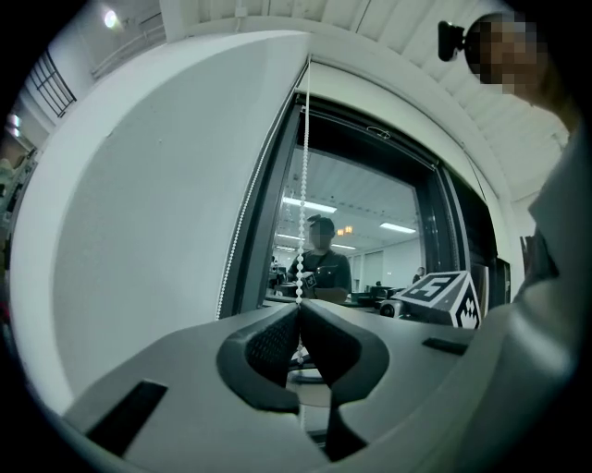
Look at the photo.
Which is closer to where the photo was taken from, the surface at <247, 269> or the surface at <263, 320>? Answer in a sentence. Of the surface at <247, 269> and the surface at <263, 320>, the one in front from the camera's view is the surface at <263, 320>.
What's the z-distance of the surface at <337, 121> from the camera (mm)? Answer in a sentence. By my estimate, the surface at <337, 121> is 475 millimetres from the camera.
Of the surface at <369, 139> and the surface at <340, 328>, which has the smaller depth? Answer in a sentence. Between the surface at <340, 328> and the surface at <369, 139>, the nearer to the camera turns out to be the surface at <340, 328>.
